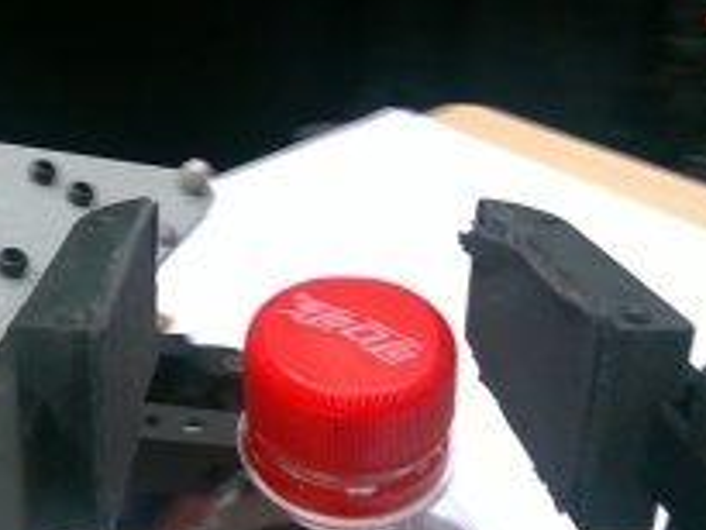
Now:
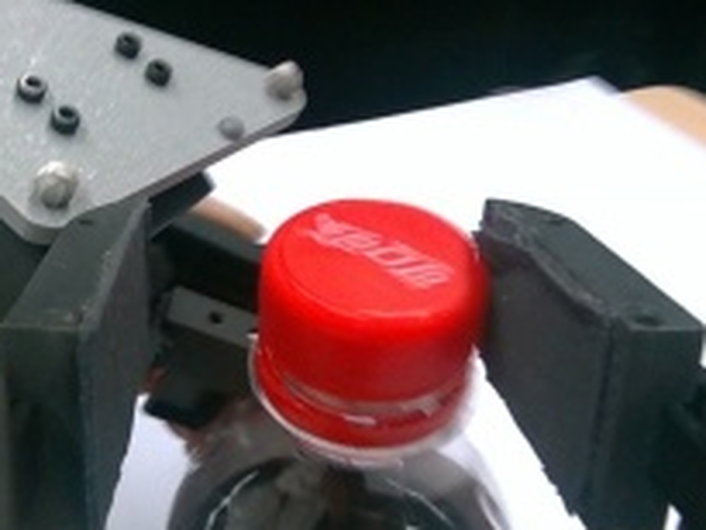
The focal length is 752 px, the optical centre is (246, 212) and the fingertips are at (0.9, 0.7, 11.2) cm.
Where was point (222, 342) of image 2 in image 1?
[164, 442]
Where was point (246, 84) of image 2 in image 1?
[160, 187]
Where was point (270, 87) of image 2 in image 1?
[182, 186]
